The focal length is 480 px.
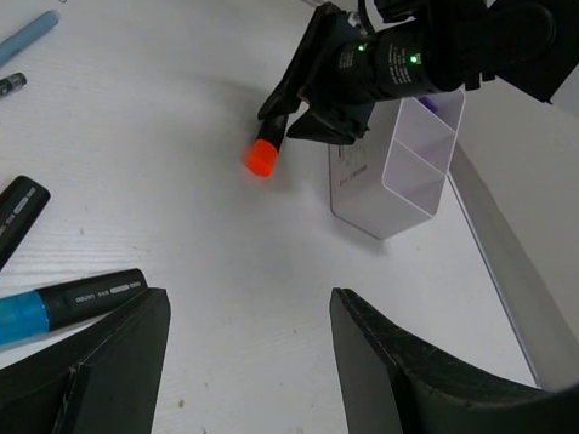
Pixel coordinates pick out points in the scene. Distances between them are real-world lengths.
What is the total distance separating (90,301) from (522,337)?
68.9 cm

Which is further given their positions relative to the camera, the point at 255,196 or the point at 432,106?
the point at 432,106

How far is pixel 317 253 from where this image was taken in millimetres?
480

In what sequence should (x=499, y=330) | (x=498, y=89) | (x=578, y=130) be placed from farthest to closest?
(x=498, y=89)
(x=578, y=130)
(x=499, y=330)

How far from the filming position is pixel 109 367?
9.1 cm

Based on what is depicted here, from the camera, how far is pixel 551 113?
77.1 centimetres

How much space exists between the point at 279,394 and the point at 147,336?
10.91 inches

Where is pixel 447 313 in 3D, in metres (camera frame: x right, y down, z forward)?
(0.200, 0.123, 0.607)

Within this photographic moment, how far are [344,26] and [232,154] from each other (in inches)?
5.95

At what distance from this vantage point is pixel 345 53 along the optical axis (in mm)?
409

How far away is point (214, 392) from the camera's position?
1.094 feet

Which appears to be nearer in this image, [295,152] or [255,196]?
[255,196]

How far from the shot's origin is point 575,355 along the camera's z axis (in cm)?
73.1

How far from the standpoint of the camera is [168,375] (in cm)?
31.6

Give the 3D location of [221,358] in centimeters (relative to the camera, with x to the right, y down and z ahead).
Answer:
(-5.1, 10.7, 35.1)

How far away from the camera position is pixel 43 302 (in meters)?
0.27

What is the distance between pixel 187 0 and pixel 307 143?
201mm

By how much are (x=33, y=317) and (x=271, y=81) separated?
38.9 centimetres

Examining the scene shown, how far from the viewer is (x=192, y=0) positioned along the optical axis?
524mm

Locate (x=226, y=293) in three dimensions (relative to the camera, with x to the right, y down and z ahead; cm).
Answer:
(-5.1, 6.3, 38.0)

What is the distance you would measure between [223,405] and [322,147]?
1.098ft

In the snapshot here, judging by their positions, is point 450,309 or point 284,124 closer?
point 284,124

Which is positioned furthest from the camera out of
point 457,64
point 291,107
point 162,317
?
point 291,107
